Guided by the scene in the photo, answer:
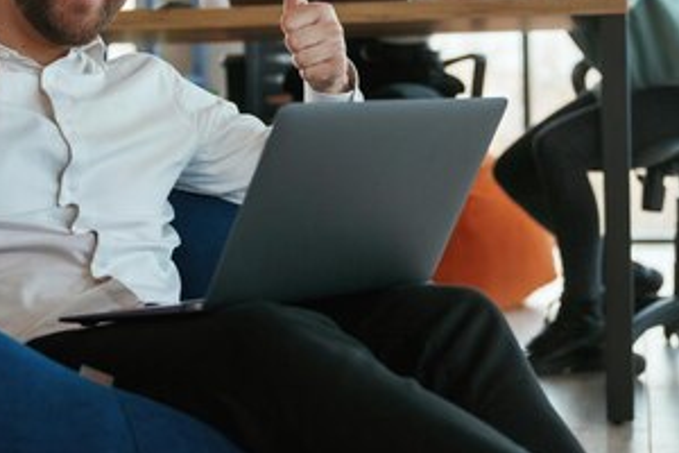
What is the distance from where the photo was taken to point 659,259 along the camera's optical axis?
19.8 feet

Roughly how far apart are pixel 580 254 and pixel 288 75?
119cm

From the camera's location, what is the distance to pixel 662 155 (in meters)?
3.51

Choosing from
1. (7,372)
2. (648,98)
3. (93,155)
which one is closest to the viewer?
(7,372)

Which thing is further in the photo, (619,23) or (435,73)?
(435,73)

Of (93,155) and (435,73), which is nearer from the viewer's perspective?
(93,155)

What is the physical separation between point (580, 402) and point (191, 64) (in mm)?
3822

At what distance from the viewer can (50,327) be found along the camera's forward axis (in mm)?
1710

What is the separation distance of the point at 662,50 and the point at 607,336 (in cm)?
89

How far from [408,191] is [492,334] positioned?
0.18m

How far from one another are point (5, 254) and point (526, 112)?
16.2 ft

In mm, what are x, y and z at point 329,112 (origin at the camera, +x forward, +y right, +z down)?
(1392, -9, -104)

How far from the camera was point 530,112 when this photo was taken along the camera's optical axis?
258 inches

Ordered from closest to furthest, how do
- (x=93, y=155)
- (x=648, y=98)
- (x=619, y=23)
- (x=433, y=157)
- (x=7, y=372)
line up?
(x=7, y=372) → (x=433, y=157) → (x=93, y=155) → (x=619, y=23) → (x=648, y=98)

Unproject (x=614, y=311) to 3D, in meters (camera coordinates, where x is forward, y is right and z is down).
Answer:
(2.93, 0.52, 0.16)

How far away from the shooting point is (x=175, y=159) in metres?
1.99

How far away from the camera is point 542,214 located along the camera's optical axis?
149 inches

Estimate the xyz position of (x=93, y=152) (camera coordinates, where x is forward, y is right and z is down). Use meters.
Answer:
(1.90, -0.30, -0.09)

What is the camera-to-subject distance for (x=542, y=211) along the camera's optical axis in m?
3.78

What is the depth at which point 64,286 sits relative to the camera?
1782mm

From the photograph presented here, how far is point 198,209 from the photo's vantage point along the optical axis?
2.08 m

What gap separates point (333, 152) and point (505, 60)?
17.0ft

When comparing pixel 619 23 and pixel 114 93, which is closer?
pixel 114 93
